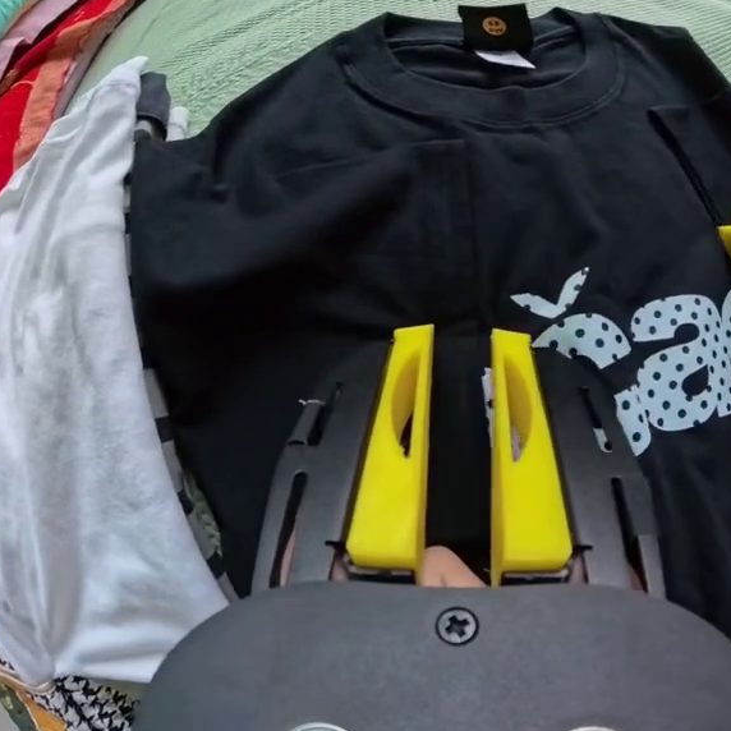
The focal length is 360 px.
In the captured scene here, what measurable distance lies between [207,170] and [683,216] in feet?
1.039

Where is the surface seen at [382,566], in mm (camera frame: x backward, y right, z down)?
(-65, 2, 39)

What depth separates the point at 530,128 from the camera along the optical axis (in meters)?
0.183

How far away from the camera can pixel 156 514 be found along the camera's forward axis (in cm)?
14.9

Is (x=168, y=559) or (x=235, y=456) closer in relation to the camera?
(x=168, y=559)

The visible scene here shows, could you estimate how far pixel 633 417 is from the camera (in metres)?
0.149

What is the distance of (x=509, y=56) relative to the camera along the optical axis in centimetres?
19.3

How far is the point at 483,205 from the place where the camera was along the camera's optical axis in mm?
180

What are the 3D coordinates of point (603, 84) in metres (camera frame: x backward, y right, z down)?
(-0.177, 0.164, -0.216)

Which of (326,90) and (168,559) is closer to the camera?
(168,559)

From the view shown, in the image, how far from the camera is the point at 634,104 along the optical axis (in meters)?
0.170

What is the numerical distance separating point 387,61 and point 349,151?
93mm

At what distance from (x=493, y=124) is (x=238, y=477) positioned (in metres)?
0.256

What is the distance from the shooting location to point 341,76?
0.213 m

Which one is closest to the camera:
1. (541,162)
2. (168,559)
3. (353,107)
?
(168,559)

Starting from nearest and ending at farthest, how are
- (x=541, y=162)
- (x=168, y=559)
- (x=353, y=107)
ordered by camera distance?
(x=168, y=559), (x=541, y=162), (x=353, y=107)

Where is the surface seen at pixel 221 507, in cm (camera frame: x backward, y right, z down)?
(-17.8, -7.9, 7.3)

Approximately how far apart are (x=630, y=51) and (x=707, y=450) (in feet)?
1.081

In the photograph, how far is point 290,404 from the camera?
18.5 cm

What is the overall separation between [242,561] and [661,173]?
1.146ft

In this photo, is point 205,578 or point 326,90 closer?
point 205,578

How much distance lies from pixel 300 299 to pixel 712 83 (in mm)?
368

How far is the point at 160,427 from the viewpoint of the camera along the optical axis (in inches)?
6.69
